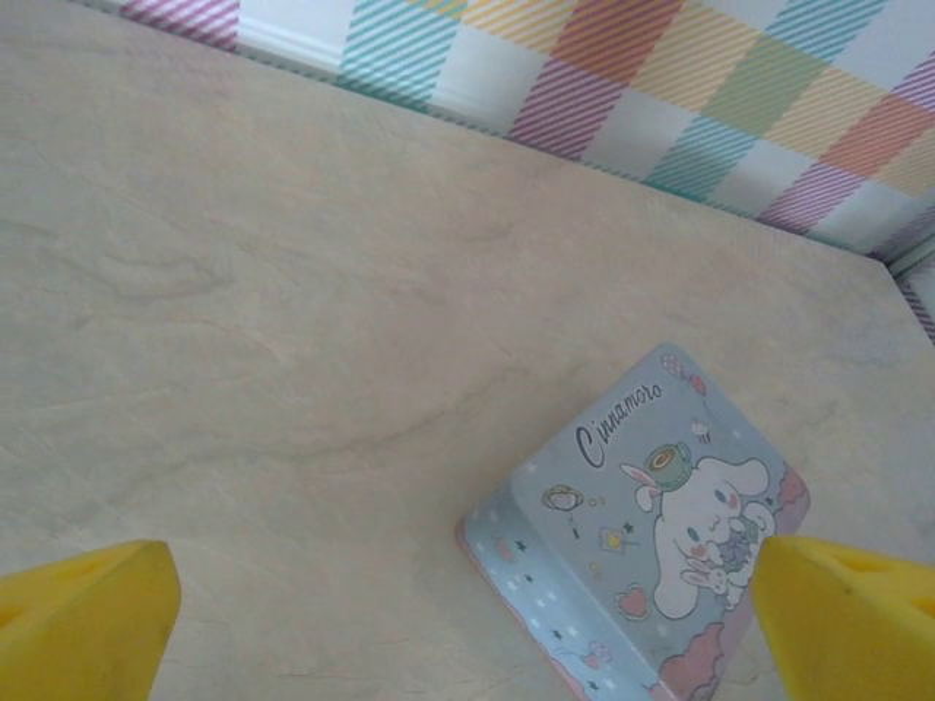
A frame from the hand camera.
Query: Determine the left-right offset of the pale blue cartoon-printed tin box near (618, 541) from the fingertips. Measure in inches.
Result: 3.0in right
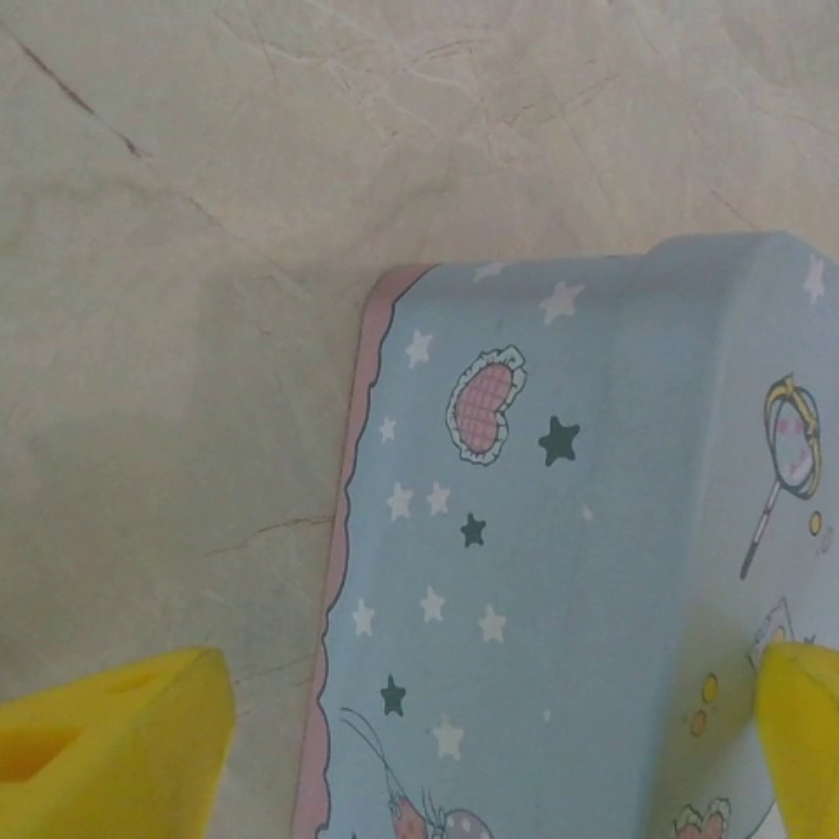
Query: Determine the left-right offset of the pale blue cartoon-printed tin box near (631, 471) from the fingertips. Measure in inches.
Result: 0.6in right
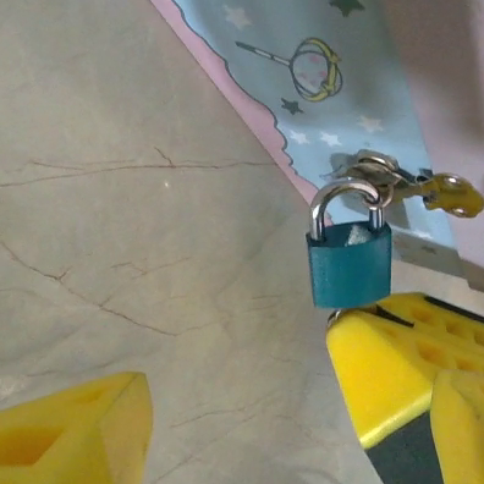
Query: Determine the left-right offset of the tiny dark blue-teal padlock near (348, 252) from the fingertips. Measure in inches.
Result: 0.7in right
